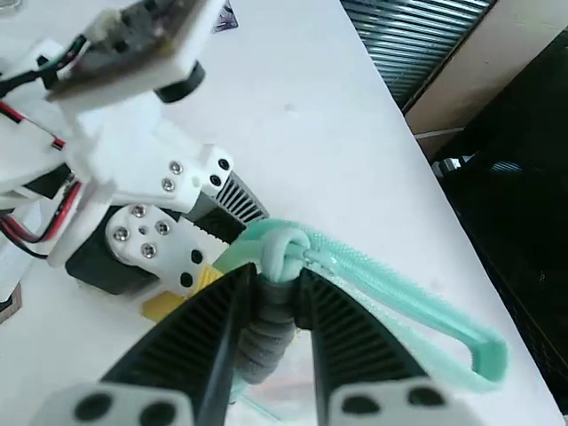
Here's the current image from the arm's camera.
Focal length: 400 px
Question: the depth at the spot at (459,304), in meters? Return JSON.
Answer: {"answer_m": 0.477}

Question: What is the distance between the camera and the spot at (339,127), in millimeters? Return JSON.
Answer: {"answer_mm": 518}

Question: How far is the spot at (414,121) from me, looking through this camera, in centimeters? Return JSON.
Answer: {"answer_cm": 131.4}

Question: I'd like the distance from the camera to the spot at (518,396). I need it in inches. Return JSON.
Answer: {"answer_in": 18.0}

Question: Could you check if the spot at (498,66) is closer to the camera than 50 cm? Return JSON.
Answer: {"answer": false}

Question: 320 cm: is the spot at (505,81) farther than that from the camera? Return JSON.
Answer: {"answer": false}

